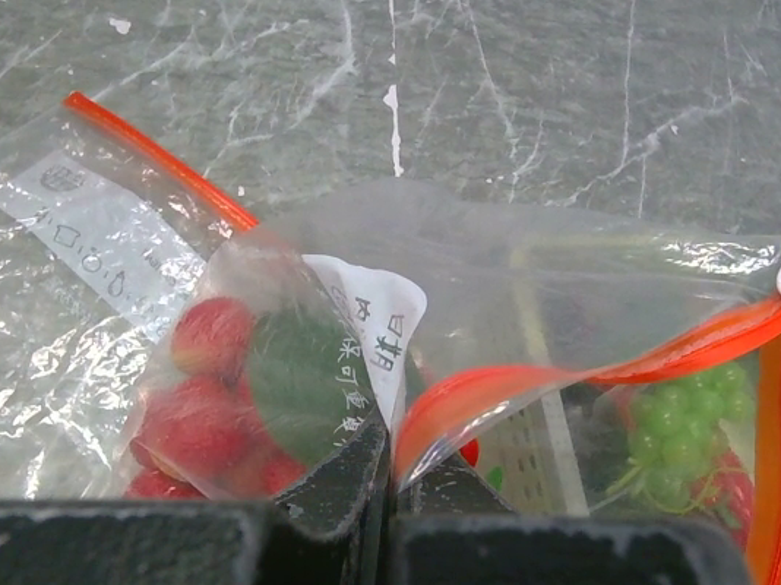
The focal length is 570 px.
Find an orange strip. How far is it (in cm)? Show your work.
Location: (78, 103)
Edges: (70, 95), (252, 227)
Apparent size = sqrt((252 - 70)**2 + (227 - 95)**2) = 225 px
Actual size ~ 13.2 cm
Depth = focal length * actual size / apparent size = 570 * 13.2 / 225 = 33.4 cm
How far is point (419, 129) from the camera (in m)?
0.409
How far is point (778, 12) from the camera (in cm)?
63.5
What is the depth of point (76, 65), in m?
0.339
